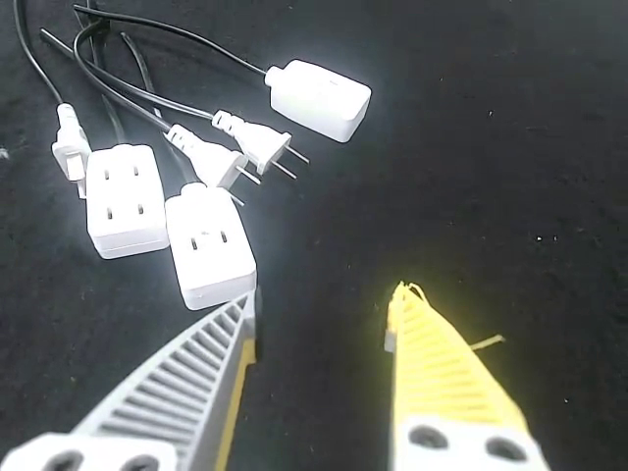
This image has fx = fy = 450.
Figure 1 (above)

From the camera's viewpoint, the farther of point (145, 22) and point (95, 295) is point (145, 22).
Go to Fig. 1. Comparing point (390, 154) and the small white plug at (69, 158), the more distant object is point (390, 154).
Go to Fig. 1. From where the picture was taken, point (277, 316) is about 18.6 centimetres away.
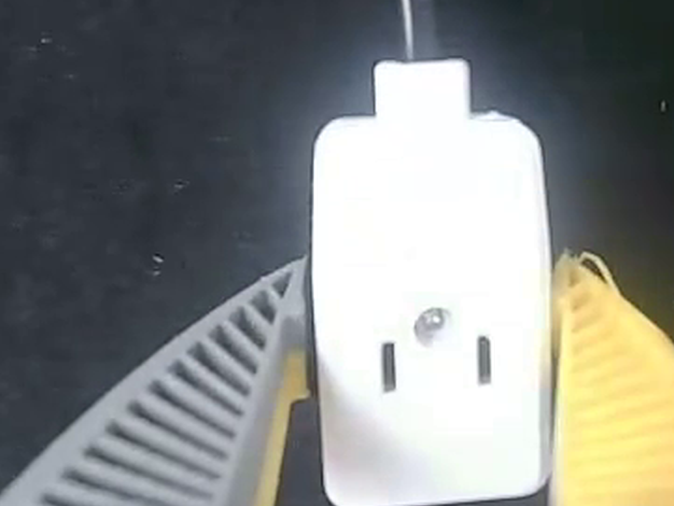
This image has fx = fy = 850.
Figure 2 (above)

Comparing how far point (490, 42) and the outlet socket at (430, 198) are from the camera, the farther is point (490, 42).
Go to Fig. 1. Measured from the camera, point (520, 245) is 22.0 centimetres away.
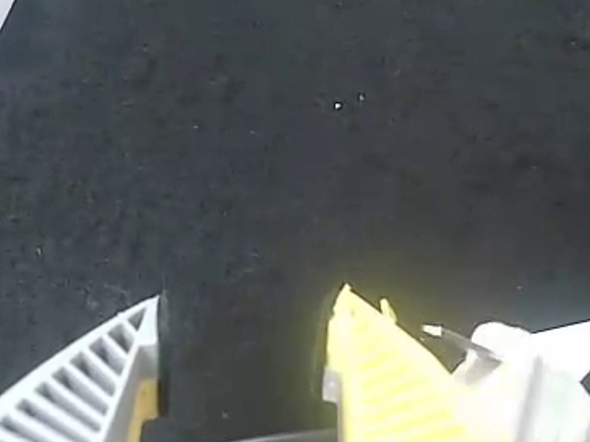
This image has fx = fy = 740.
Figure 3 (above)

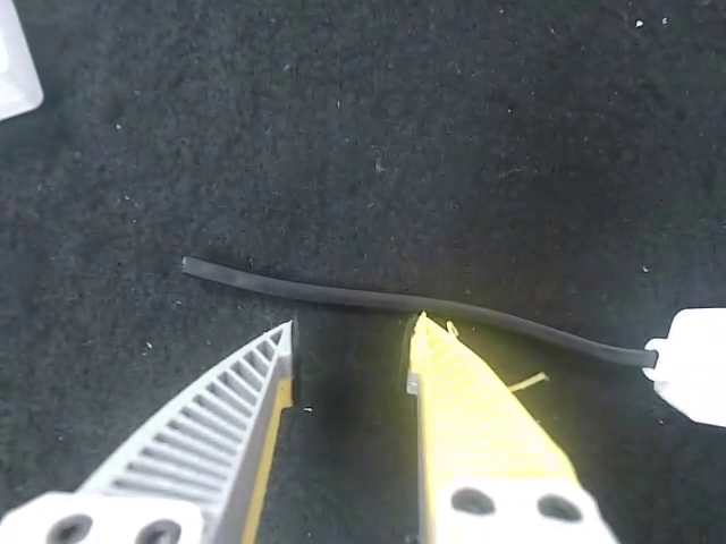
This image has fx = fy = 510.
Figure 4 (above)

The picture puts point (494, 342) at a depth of 14.6 centimetres.
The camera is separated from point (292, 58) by 15.2 centimetres.
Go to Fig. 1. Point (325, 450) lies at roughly 16.2 centimetres from the camera.
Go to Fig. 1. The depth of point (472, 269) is 20.9 centimetres.
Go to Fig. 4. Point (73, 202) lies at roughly 14.1 centimetres from the camera.
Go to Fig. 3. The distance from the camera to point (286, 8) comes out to 25.2 centimetres.
